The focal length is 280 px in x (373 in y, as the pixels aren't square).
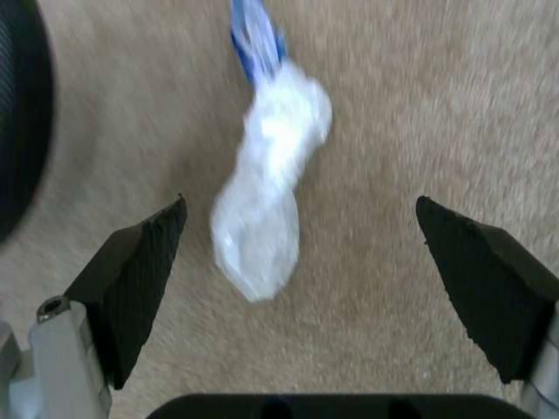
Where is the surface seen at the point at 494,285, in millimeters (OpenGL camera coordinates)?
(63, -17, -81)

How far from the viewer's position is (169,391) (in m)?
0.185

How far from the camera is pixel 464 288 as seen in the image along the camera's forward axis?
0.304 ft

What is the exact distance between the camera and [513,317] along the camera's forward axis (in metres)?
0.075

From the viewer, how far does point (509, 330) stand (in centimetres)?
7.6

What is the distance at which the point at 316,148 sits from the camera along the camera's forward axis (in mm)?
190

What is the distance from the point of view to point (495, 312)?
3.18 inches

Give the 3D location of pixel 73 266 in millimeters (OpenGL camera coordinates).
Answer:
(-149, -31, -202)

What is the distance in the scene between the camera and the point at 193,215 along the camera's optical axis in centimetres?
19.6

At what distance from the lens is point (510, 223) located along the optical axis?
6.67 inches
